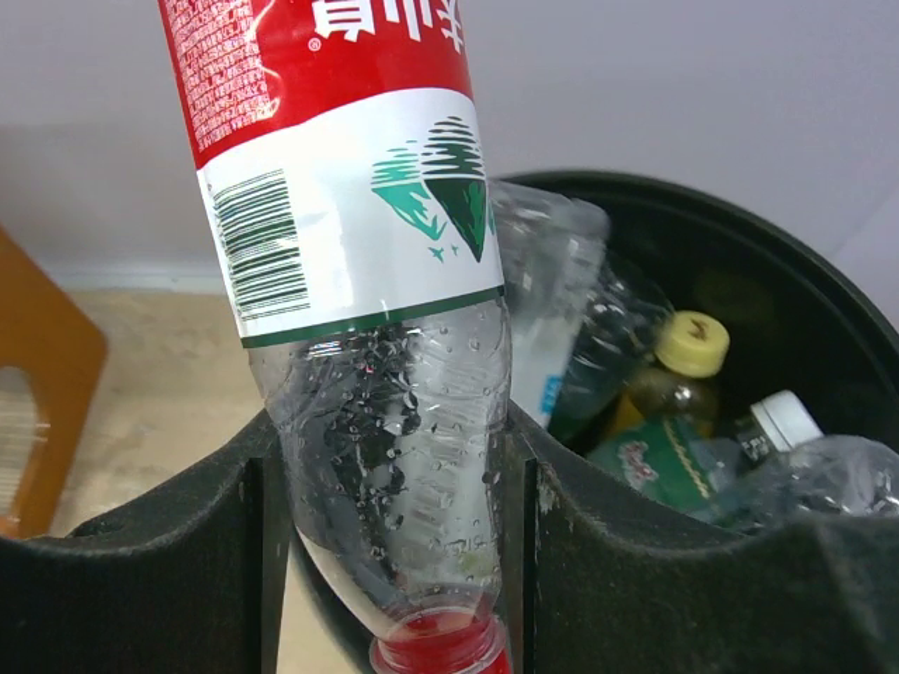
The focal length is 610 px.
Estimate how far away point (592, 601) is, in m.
0.065
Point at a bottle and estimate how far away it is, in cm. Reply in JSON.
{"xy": [326, 97], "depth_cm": 10.4}
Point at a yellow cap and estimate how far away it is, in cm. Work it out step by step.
Pixel: (694, 343)
Endpoints: (664, 334), (725, 355)
Apparent size = √((725 − 664)² + (355 − 334)²) = 65 px
True size ≈ 3.0 cm
Distance from the camera = focal length × true size ÷ apparent size = 610 × 3.0 ÷ 65 = 28.2 cm
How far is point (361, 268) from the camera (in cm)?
10.8
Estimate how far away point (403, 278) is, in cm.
10.9
